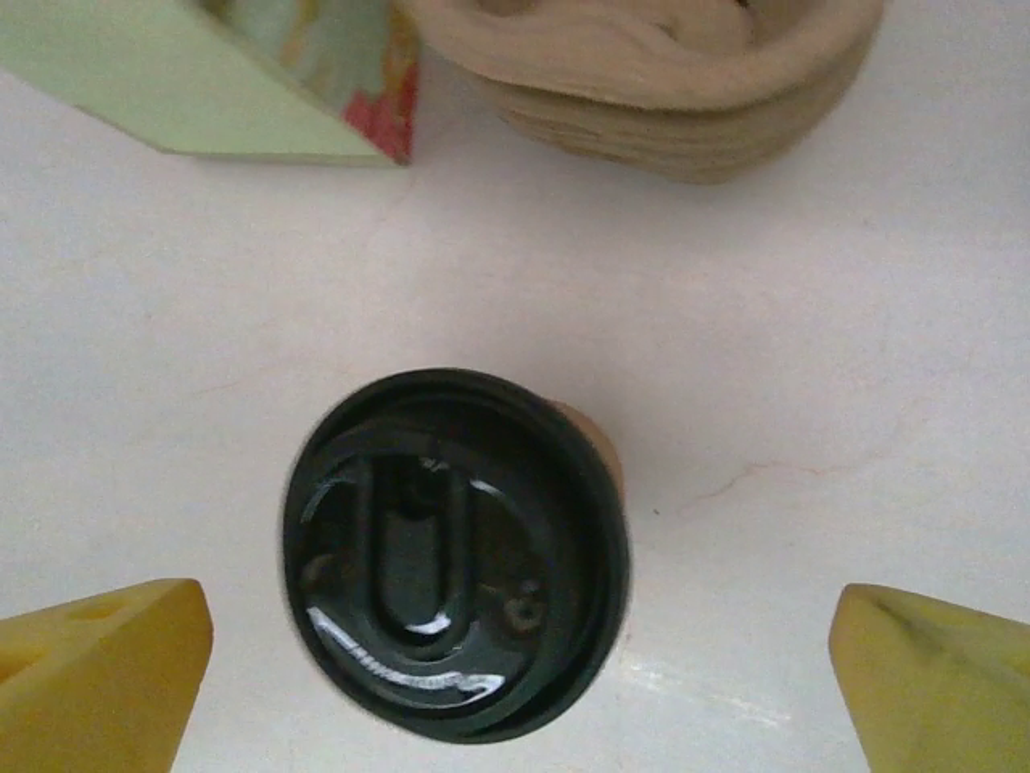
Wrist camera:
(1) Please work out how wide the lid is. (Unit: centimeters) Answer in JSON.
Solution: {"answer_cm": 8.2}
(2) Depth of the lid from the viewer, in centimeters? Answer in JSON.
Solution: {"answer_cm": 13.3}
